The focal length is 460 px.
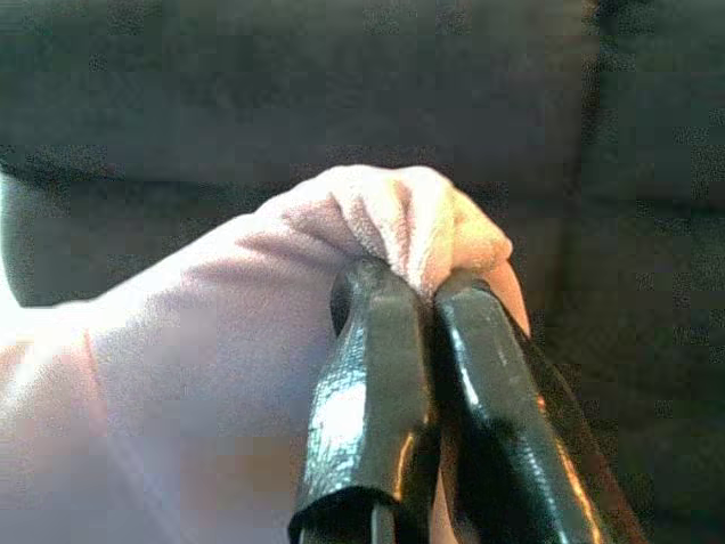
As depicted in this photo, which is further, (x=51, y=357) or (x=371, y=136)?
(x=371, y=136)

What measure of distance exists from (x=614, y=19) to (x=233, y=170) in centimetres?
36.6

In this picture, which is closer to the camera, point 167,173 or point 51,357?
point 51,357

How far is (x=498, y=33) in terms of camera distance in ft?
1.237

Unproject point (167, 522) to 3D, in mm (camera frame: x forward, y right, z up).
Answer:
(100, -42, -54)

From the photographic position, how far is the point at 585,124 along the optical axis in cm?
39.2

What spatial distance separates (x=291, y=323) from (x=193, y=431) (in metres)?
0.032

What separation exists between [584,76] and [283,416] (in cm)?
39.4

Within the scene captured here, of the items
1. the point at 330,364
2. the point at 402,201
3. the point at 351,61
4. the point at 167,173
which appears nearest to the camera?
the point at 330,364

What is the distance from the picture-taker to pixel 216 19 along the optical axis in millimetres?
422

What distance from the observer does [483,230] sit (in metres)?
0.102

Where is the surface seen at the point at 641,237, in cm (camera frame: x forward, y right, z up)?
(42.1, 25.7, 3.1)

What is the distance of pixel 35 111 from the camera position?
1.624ft

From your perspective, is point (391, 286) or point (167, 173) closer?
point (391, 286)

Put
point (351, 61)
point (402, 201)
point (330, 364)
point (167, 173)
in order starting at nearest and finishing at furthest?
point (330, 364), point (402, 201), point (351, 61), point (167, 173)

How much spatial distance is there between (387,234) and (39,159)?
23.22 inches

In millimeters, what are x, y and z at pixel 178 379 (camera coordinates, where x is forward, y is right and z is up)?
(103, -41, -24)

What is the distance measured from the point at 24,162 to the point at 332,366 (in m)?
0.633

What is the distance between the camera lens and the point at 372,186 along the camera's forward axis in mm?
99

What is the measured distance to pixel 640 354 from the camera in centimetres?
44.0

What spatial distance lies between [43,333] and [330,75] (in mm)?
356

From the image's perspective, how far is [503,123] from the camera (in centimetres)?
39.6

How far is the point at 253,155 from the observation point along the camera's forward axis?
0.454 m
